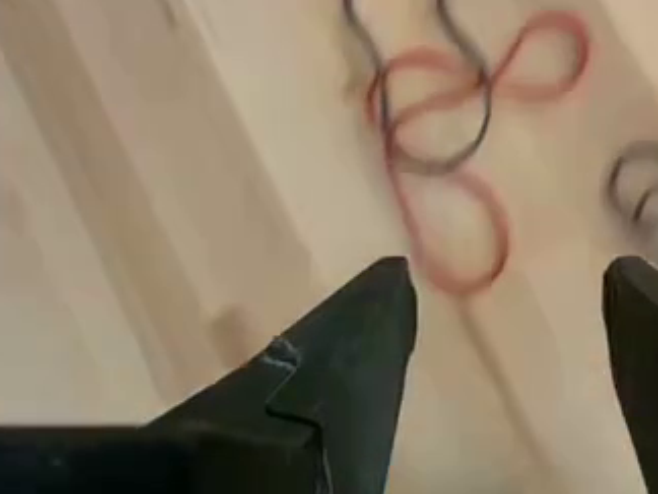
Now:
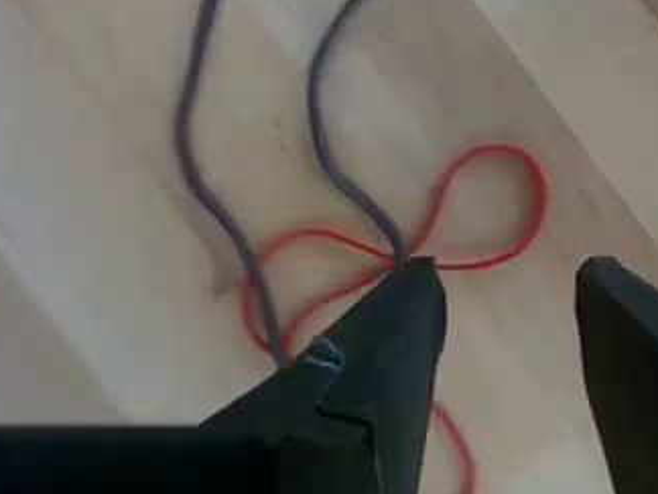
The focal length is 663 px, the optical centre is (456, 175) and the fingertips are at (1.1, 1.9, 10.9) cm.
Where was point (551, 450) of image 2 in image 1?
[571, 242]
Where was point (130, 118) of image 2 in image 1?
out of view
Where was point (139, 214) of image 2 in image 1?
[306, 32]
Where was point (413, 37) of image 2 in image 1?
out of view
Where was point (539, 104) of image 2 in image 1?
out of view
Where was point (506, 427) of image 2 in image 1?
[537, 217]
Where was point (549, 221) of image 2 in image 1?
[587, 75]
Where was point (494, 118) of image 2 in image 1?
out of view
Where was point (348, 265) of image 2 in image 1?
[444, 85]
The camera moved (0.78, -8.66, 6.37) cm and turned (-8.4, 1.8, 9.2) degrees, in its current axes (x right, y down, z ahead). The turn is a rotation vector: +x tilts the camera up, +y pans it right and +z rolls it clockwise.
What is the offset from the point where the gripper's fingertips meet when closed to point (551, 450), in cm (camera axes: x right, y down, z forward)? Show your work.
Match in image 1: (571, 242)
Lens distortion: small
Without the rotation = (571, 242) rotated by (8.4, -1.8, -9.2) degrees = (551, 127)
Shift in y = 127 - 450 = -323 px
Pixels from centre = 127 - 175 = -48 px
Depth = (focal length · move down - pixels from centre · move ahead) / shift = (663 · (-8.66) - (-48) · 6.37) / (-323) = (-5741.58 - (-305.76)) / (-323) = -5435.82 / (-323) = 16.8 cm
Right of the camera = (x - centre x) · depth / focal length = (551 - 456) · 16.8 / 663 = 2.4 cm
Down from the camera = (y - centre y) · depth / focal length = (450 - 175) · 16.8 / 663 = 7.0 cm
Offset = (right, down, depth) - fingertips = (2.4, 7.0, 16.8) - (1.1, 1.9, 10.9) = (1.3, 5.1, 5.9) cm
Is that point where the fingertips would close? no
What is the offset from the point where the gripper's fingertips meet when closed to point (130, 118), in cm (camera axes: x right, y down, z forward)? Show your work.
Match in image 1: out of view, so can't triangulate
Estimated depth ≈ 16.5 cm
Right of the camera = (x - centre x) · depth / focal length = (130 - 456) · 16.5 / 663 = -8.1 cm
Down from the camera = (y - centre y) · depth / focal length = (118 - 175) · 16.5 / 663 = -1.4 cm
Offset = (right, down, depth) - fingertips = (-8.1, -1.4, 16.5) - (1.1, 1.9, 10.9) = (-9.2, -3.3, 5.6) cm
Is that point where the fingertips would close? no
